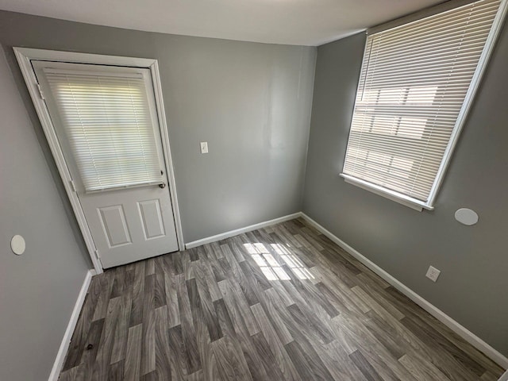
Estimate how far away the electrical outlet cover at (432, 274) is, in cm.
169.8
